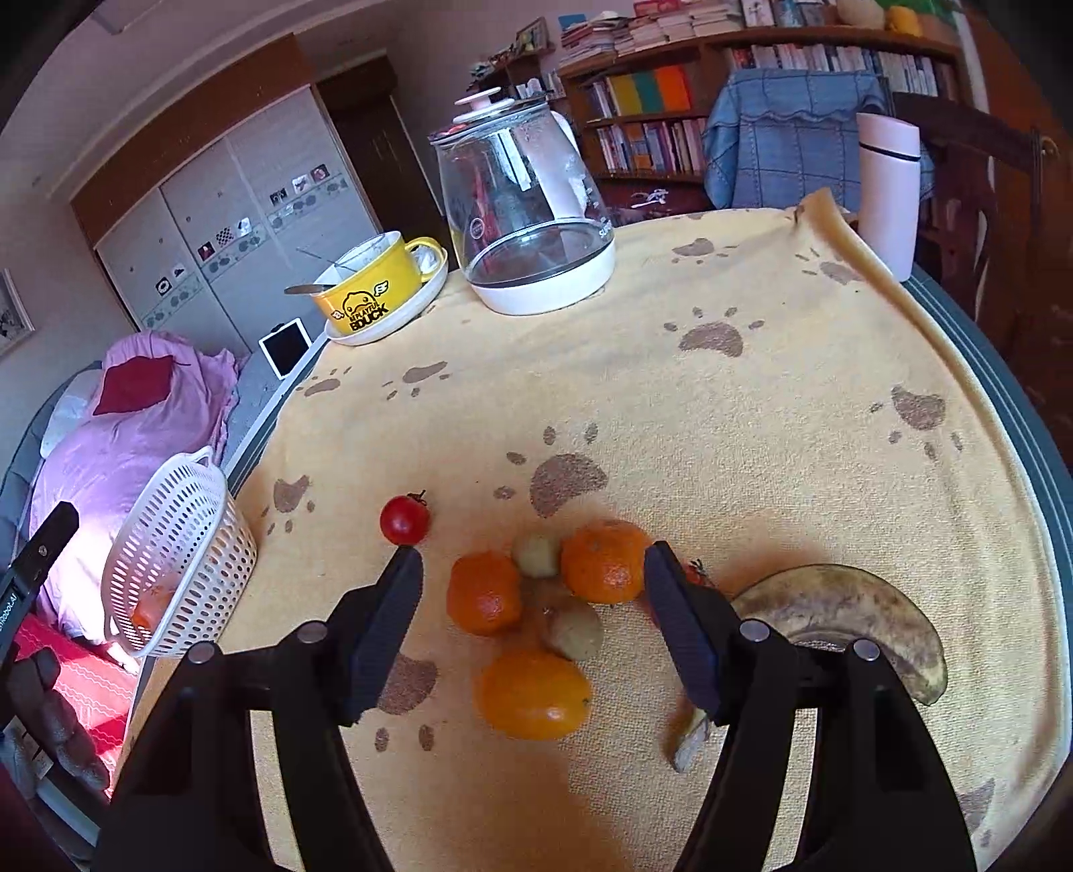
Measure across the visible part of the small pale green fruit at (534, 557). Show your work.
True size ≈ 2.0 cm
Endpoints: (534, 578), (536, 534)
Apparent size = √((536 − 534)² + (578 − 534)²) = 44 px
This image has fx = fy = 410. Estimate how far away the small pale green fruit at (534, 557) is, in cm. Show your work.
Depth = focal length × true size / apparent size = 410 × 2.0 / 44 = 18.6 cm
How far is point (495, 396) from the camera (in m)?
0.29
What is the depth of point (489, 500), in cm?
23.7
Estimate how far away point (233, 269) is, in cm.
258.8
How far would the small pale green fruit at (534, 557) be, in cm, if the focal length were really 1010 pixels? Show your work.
Depth = focal length × true size / apparent size = 1010 × 2.0 / 44 = 45.9 cm
